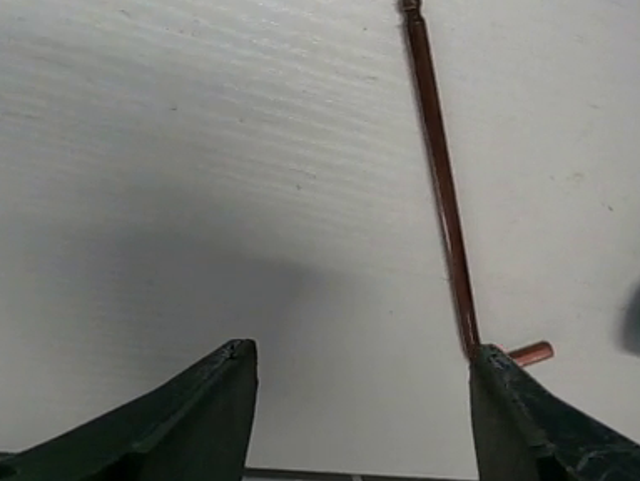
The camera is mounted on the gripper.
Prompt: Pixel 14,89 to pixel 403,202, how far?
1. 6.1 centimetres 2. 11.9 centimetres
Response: 2.

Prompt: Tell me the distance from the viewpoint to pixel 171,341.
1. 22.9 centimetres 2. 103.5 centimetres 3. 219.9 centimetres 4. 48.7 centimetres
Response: 1.

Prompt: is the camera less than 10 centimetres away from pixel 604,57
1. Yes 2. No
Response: 2.

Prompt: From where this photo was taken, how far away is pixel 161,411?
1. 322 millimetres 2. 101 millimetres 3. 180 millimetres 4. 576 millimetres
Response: 2.

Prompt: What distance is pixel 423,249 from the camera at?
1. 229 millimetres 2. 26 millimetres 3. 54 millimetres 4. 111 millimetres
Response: 1.

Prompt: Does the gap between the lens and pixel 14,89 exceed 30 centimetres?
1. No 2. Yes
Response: 1.

